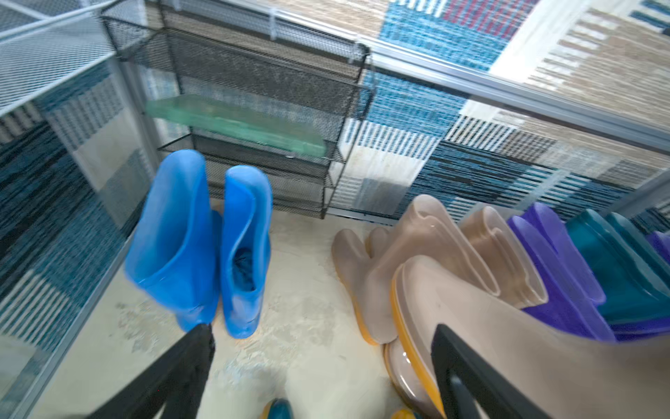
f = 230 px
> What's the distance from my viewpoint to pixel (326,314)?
478mm.
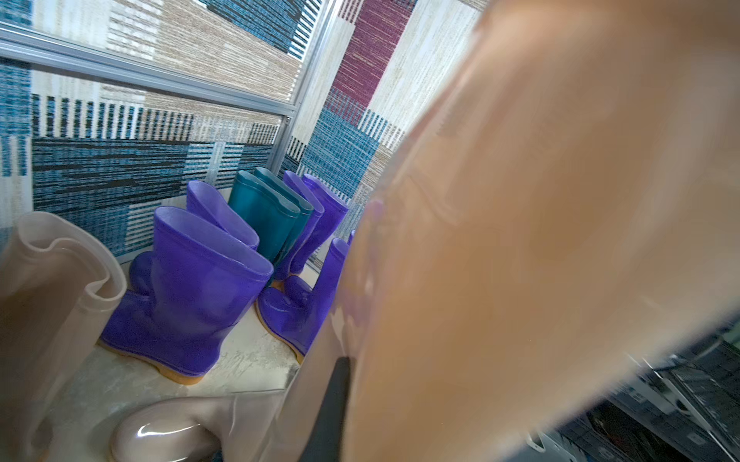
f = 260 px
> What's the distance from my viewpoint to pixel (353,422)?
71mm.
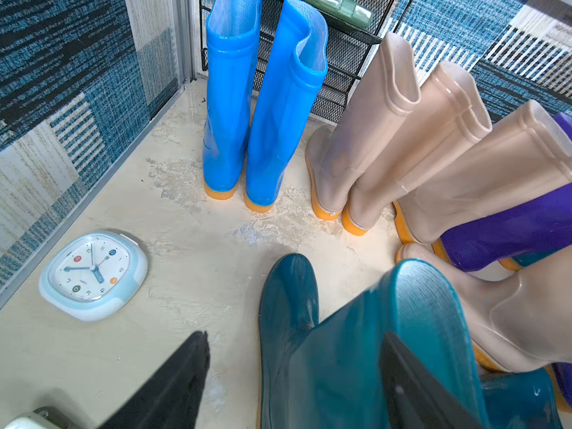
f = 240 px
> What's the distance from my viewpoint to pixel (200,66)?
599mm.
